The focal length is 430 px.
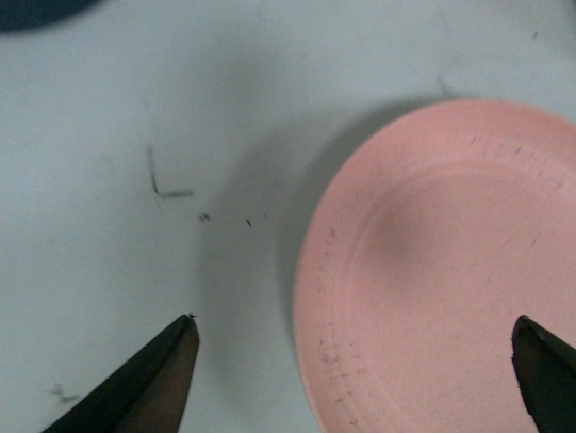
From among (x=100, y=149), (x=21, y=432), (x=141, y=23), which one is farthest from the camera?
(x=141, y=23)

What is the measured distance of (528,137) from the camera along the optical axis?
23.7 centimetres

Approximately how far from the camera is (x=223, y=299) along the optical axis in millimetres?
223

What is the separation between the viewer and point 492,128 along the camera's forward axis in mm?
234

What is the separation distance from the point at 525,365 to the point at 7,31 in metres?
0.284

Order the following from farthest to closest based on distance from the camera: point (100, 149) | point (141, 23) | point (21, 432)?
1. point (141, 23)
2. point (100, 149)
3. point (21, 432)

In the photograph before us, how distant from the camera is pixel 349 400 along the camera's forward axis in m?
0.198

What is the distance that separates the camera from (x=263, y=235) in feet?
0.768

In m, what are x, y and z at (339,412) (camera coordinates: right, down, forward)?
(0.023, 0.089, 0.190)

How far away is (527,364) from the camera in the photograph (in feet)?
0.295

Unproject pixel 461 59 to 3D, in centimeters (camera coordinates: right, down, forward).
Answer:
(11.6, -10.5, 28.0)

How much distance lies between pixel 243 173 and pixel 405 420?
0.155 m

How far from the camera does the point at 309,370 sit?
0.614 feet

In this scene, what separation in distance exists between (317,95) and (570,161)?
153 millimetres

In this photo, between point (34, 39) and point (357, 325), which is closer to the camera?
point (357, 325)

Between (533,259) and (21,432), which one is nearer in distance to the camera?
(21,432)

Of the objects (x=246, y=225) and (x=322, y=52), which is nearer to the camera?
(x=246, y=225)

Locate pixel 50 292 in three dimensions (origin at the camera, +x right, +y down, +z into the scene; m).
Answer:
(-0.118, 0.038, 0.214)

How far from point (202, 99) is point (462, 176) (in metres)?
0.156

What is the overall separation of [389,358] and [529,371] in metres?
0.129

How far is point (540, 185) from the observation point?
0.802 ft

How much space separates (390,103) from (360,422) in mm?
183

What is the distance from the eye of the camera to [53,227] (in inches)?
8.73
